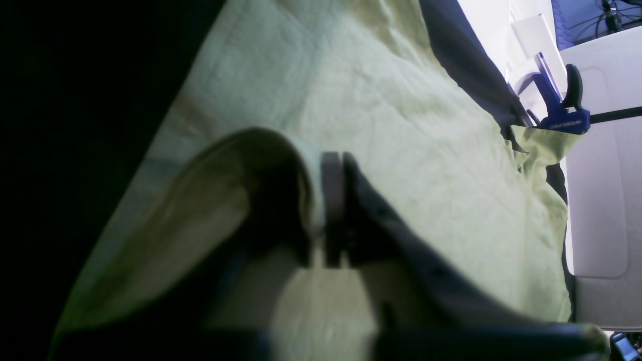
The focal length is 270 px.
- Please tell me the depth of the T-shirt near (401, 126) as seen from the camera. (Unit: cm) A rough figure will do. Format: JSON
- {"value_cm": 25}
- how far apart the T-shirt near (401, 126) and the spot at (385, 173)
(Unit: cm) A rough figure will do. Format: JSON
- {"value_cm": 5}
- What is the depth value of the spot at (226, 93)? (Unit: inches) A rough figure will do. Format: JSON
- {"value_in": 6}
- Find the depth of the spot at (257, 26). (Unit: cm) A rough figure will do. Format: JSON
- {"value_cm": 17}
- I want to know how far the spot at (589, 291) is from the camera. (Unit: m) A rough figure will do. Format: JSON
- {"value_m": 0.59}
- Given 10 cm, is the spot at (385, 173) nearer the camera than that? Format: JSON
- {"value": false}
